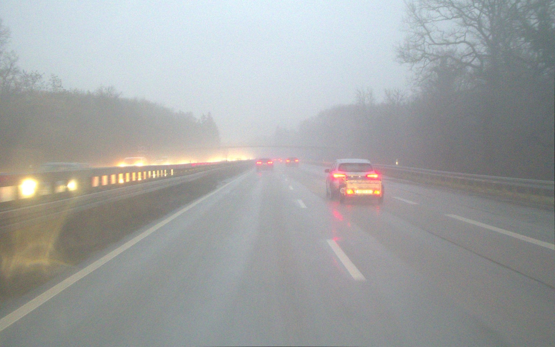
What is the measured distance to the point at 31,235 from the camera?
52.8 ft

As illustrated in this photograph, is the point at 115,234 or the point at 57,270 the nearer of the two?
the point at 57,270

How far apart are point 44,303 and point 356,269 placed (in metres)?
5.00

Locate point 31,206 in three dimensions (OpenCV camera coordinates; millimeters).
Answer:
(-3985, 597, 16139)

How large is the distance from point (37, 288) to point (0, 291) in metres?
0.70

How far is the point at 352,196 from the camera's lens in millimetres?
31918

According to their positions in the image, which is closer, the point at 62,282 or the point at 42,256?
the point at 62,282

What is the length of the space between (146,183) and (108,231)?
11769mm

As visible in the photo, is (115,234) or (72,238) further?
(115,234)

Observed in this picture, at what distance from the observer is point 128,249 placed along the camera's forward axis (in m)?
16.2

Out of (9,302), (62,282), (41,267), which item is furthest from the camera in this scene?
(41,267)

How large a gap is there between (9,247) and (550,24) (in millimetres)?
50098

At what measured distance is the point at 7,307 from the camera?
9881 millimetres

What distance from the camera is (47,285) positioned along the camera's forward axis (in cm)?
1154

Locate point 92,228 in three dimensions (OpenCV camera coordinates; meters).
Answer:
(-3.23, 1.02, 17.53)

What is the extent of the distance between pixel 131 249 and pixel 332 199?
16279mm

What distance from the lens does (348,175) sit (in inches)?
1257

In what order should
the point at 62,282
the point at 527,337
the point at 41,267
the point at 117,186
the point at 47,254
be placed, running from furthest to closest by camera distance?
the point at 117,186
the point at 47,254
the point at 41,267
the point at 62,282
the point at 527,337

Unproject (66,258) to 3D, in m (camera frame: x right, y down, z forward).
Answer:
(-2.95, 1.24, 13.98)

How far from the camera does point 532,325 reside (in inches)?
365

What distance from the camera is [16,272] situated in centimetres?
1221

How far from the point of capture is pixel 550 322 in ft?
30.7

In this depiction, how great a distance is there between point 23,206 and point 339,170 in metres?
17.0
